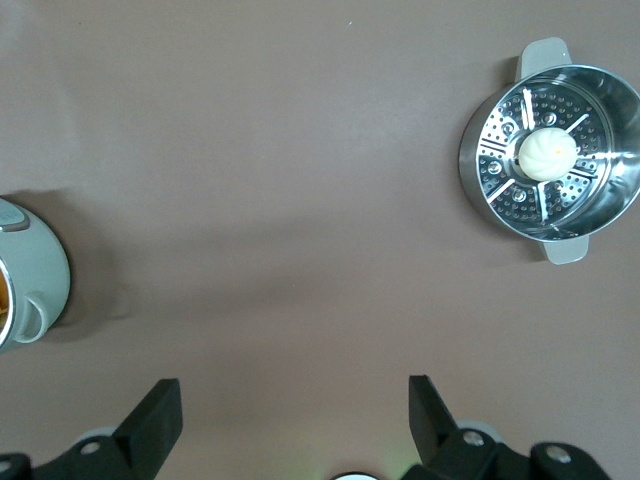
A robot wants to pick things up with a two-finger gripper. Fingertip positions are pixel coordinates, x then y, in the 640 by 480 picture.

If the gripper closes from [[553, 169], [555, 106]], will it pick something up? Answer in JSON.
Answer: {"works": false, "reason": "finger_hits_object"}

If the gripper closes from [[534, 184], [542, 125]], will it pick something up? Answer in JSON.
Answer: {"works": true}

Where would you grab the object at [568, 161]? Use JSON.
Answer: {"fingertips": [[542, 186], [544, 124]]}

